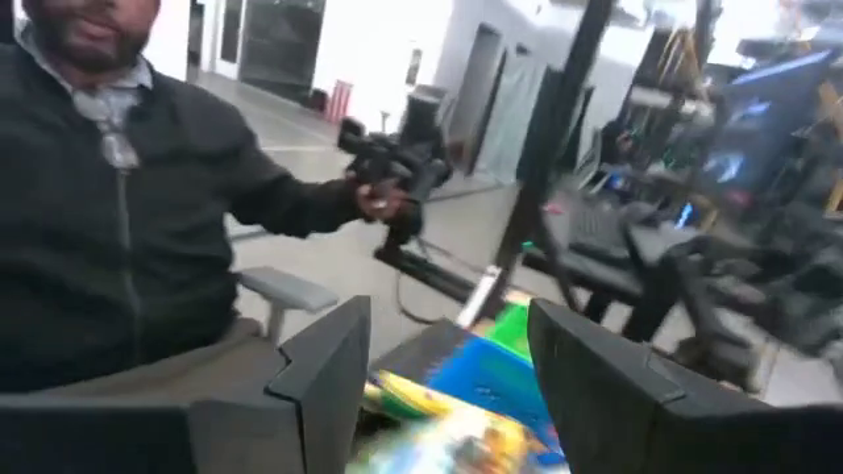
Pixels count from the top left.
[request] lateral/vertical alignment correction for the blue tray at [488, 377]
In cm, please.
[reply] right by 5.6 cm, down by 21.2 cm
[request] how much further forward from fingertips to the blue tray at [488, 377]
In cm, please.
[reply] 24.1 cm
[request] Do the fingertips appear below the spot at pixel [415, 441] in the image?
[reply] no
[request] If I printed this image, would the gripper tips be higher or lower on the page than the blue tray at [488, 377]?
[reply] higher
